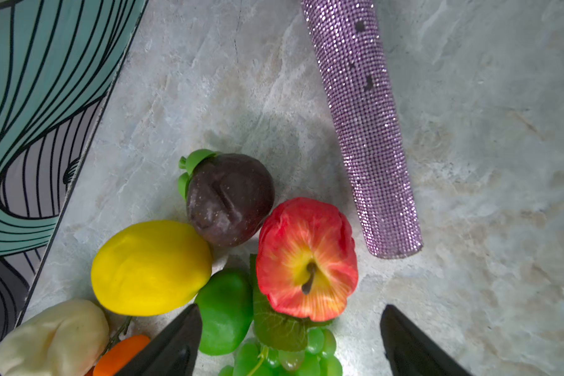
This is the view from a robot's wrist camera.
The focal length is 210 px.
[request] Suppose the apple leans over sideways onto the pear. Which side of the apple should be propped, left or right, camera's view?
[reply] left
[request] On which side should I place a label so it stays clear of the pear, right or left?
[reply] right
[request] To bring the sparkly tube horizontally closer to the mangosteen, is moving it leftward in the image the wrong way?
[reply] no
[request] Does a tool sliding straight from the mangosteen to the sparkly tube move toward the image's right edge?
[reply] yes
